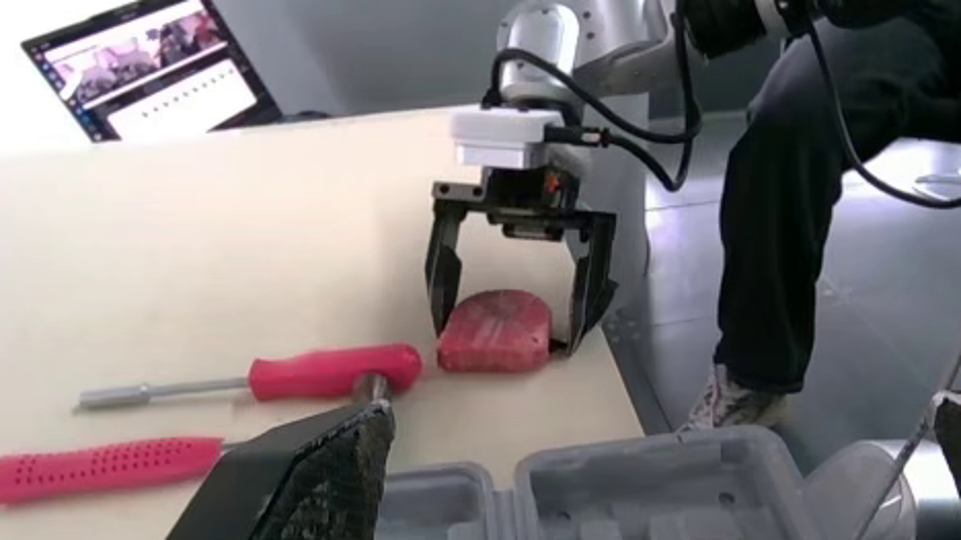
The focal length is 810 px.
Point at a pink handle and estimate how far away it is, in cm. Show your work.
Position in the image: (313, 374)
Endpoints: (249, 382), (420, 366)
Span in pixels = sqrt((420 - 249)^2 + (382 - 366)^2) = 172 px
True span ≈ 8.7 cm
Distance = focal length * true span / span in pixels = 810 * 8.7 / 172 = 41.0 cm
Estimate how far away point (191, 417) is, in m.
0.402
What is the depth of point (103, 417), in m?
0.406
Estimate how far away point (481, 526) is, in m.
0.314
